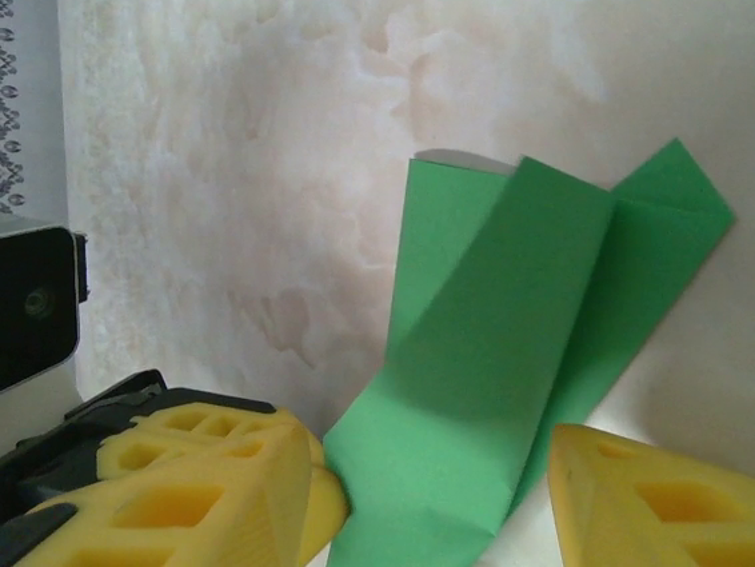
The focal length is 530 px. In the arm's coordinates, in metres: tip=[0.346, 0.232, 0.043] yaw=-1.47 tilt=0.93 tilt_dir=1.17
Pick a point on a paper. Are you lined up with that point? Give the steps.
Paper: at (440, 446)
Spot straight below the gripper: (496, 425)
Error right in the picture ≈ -0.014 m
Error up in the picture ≈ -0.008 m
Picture right, in the arm's axes = (cos(yaw), sin(yaw)) = (cos(-1.47), sin(-1.47)) = (0.101, -0.995)
Picture up, in the arm's axes = (-sin(yaw), cos(yaw)) = (0.995, 0.101)
Move = error right · picture right + error up · picture up = -0.014 · (0.101, -0.995) + (-0.008) · (0.995, 0.101) = (-0.009, 0.013) m
New position = tip + move = (0.346, 0.232) + (-0.009, 0.013) = (0.337, 0.245) m
Length of the move = √((-0.009)² + 0.013²) = 0.016 m
Lined up (within 0.02 m)? 0.016 < 0.02, so yes
